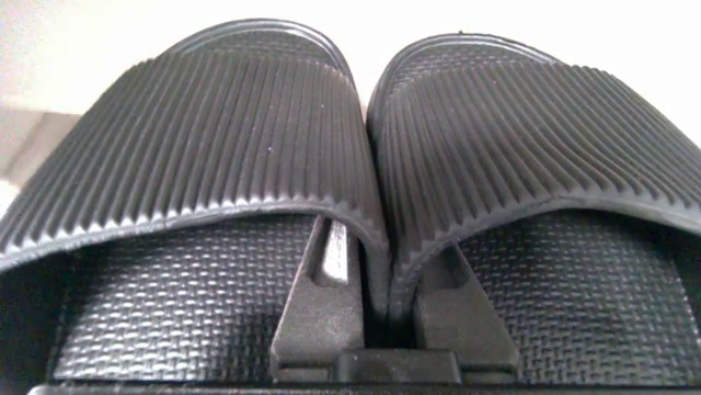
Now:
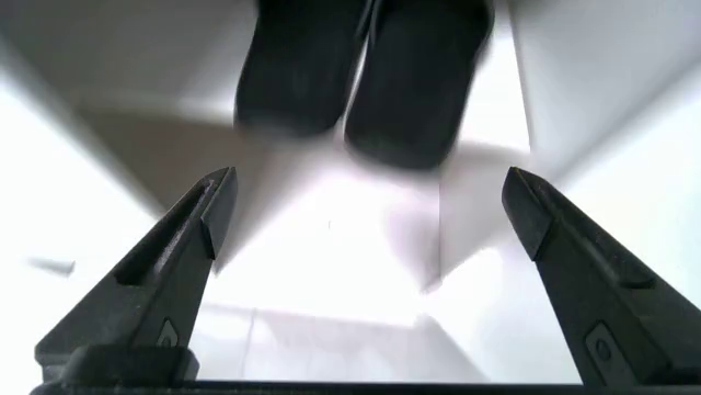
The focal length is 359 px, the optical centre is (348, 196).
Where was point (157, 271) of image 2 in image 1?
on the gripper
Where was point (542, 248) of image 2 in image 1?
on the gripper
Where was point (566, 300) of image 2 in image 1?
on the gripper
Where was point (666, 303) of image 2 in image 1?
on the gripper
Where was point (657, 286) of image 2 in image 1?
on the gripper
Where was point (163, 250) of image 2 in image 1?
on the gripper
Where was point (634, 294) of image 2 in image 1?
on the gripper
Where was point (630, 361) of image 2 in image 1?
on the gripper
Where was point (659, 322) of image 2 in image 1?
on the gripper
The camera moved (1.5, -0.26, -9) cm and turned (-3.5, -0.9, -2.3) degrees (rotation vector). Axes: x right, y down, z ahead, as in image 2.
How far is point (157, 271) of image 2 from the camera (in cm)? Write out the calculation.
In image 1: it moves with the camera, so can't triangulate
Estimated depth ≈ 7.9 cm
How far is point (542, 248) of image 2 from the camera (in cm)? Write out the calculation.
In image 1: it moves with the camera, so can't triangulate
Estimated depth ≈ 10.5 cm
